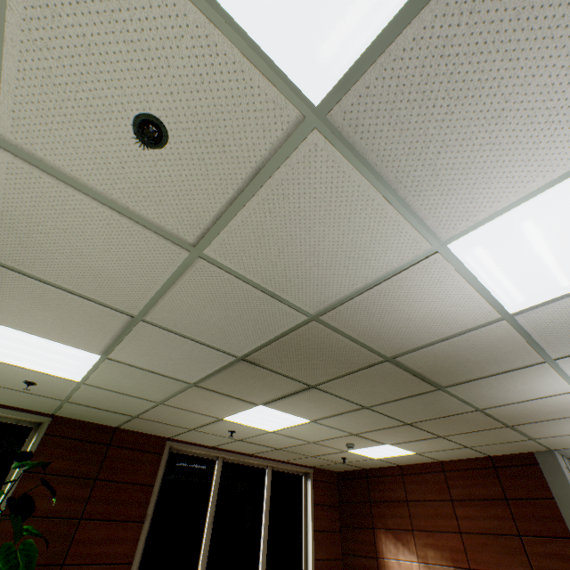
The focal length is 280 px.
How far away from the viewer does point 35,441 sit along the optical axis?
440cm

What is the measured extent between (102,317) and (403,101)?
2.50 meters

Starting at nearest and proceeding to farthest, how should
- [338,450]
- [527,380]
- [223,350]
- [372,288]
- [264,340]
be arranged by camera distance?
[372,288]
[264,340]
[223,350]
[527,380]
[338,450]

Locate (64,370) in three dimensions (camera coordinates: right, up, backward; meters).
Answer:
(-2.50, -0.98, -3.24)

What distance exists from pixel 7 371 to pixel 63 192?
126 inches

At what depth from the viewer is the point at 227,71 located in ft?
3.37

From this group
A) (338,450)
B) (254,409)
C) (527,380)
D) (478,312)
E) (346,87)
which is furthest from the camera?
(338,450)

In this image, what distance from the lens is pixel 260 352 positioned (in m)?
2.68

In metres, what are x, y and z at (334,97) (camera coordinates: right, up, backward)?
(0.19, 0.71, -1.08)

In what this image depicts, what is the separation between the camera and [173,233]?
1618 millimetres

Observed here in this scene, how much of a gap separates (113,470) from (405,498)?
20.1ft

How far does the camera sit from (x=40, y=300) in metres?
2.18

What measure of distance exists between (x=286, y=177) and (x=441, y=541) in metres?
7.72

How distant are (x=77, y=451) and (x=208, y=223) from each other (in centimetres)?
530

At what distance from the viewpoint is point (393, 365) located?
2.78 m

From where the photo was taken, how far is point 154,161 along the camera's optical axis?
130 cm

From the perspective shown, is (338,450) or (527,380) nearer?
(527,380)

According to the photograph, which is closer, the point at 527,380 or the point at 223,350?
the point at 223,350

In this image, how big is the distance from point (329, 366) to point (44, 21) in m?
2.83

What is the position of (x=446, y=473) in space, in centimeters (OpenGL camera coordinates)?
(346, -403, -610)

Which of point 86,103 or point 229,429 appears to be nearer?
point 86,103

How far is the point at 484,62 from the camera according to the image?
3.20 feet

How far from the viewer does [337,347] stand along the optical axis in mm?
2553
